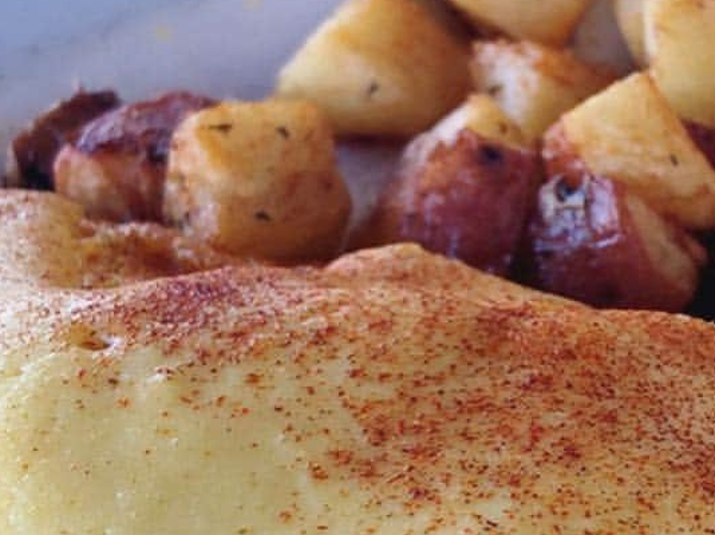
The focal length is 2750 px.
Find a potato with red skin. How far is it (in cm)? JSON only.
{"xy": [609, 248], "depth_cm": 33.7}
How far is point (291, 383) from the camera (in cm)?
29.0
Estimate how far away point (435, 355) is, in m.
0.295
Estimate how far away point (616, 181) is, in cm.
34.1
